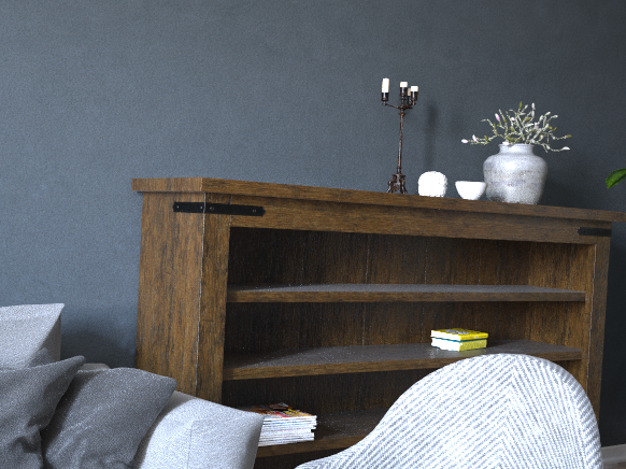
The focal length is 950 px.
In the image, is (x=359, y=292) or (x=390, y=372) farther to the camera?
(x=390, y=372)

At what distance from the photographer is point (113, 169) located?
2998 mm

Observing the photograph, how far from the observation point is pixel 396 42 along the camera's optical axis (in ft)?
12.0

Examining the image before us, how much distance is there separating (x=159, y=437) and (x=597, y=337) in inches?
83.9

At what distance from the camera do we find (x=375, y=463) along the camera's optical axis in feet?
6.39

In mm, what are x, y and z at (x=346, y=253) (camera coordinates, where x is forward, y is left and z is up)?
(3503, -124, -70)

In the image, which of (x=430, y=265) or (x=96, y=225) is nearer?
(x=96, y=225)

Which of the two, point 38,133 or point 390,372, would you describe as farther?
point 390,372

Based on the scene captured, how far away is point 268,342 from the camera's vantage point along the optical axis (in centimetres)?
331

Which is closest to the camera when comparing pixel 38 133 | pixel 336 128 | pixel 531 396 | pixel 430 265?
pixel 531 396

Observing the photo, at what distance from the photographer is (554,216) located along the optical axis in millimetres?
3524

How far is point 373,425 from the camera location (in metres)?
3.30

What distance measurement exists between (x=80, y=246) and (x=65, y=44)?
616 millimetres

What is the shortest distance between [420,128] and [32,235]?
5.25 feet

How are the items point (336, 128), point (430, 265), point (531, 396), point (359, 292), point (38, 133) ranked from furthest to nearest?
point (430, 265), point (336, 128), point (359, 292), point (38, 133), point (531, 396)

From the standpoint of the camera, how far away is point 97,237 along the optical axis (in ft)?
9.76

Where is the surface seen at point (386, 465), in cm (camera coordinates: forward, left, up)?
(195, -15, -47)

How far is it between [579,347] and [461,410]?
2054mm

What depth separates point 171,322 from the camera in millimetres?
2852

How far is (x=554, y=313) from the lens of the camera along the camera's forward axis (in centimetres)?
396

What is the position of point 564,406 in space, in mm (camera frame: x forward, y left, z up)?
(1798, -473, -324)

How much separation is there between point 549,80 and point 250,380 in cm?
193

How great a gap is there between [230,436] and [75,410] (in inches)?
14.7
